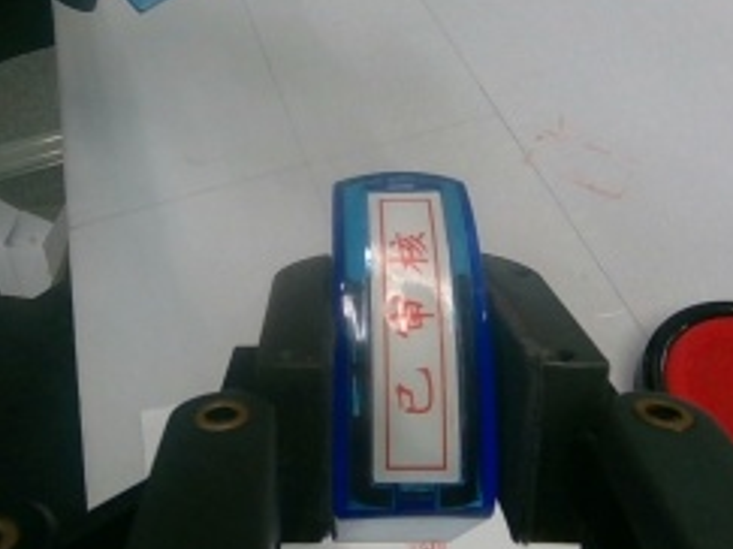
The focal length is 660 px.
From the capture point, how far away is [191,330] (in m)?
0.25

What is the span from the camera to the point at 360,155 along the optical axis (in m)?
0.29

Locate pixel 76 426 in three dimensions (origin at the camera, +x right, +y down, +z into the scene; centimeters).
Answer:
(-10.4, 5.5, 23.2)

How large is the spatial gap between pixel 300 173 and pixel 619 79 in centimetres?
16.0

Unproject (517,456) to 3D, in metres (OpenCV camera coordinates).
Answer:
(0.018, 0.022, 0.079)

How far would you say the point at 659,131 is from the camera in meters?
0.30

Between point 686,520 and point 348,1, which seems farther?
point 348,1

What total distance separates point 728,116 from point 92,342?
0.29m

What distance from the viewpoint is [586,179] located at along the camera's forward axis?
28.1cm

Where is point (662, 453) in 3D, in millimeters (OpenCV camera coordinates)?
(29, 17, 65)

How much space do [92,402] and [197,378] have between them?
3.8cm

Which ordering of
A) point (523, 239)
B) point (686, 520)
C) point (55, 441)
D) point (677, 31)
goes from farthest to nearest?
point (677, 31) > point (523, 239) > point (55, 441) > point (686, 520)

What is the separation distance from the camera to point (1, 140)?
4.215 feet

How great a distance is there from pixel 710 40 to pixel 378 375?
0.33 m

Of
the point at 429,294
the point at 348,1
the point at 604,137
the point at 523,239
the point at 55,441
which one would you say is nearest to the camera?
the point at 429,294

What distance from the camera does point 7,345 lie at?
30.1 centimetres

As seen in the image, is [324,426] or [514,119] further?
[514,119]

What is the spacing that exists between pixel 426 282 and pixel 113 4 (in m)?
0.36

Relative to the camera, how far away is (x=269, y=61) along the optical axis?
1.100ft

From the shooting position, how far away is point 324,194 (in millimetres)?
283

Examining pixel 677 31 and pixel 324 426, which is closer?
pixel 324 426

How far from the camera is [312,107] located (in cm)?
31.5
